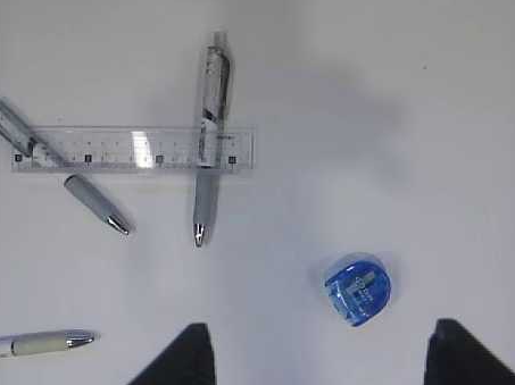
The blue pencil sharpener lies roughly 0.243 meters from the fingertips.
